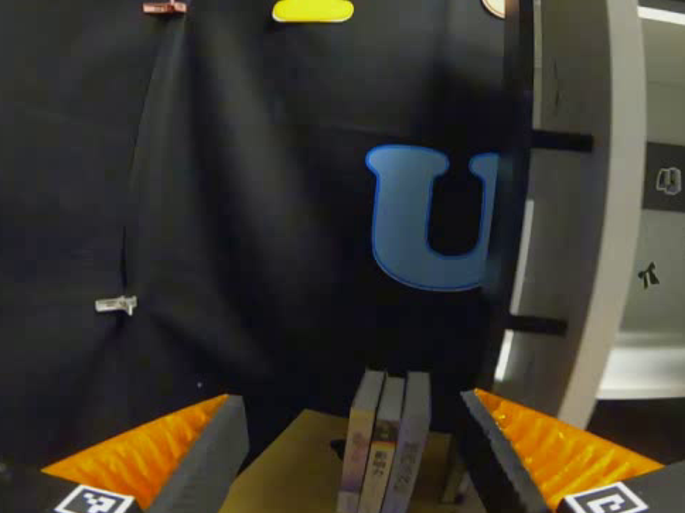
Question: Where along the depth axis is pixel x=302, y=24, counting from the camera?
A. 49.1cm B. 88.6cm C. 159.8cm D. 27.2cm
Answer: B. 88.6cm

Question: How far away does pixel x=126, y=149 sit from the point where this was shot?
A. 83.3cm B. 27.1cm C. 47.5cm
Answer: A. 83.3cm

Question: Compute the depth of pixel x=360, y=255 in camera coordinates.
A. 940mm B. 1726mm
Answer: A. 940mm

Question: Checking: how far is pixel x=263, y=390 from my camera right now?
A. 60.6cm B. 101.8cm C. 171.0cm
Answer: B. 101.8cm

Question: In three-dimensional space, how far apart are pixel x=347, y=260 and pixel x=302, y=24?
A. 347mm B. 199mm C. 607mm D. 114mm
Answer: C. 607mm

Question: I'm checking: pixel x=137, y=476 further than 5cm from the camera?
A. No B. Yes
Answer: B. Yes

